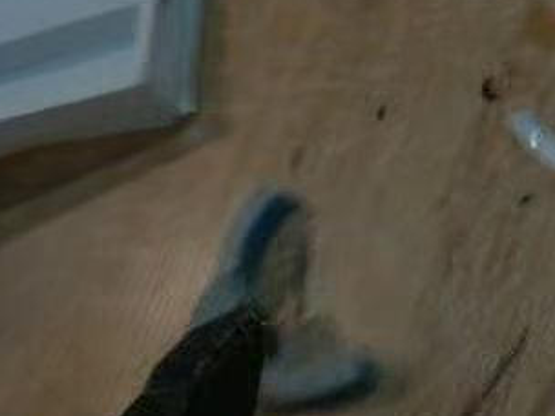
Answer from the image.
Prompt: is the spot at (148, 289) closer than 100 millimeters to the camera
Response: No

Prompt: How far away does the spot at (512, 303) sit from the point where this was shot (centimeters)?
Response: It's 15.3 centimeters away.

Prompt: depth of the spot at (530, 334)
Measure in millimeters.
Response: The camera is 148 millimeters from the spot at (530, 334).

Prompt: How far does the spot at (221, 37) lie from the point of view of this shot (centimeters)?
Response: Depth: 24.7 centimeters.

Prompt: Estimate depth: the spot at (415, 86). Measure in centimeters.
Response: Roughly 19.8 centimeters.

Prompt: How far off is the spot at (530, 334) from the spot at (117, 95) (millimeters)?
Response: 141 millimeters

